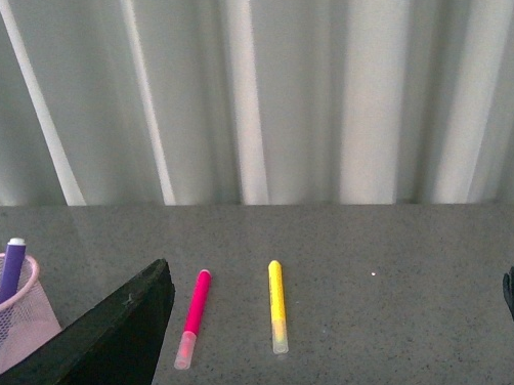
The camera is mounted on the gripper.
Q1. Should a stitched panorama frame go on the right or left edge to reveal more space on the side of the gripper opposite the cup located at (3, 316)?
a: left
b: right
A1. b

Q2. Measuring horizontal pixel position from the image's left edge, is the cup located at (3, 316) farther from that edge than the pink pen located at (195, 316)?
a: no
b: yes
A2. a

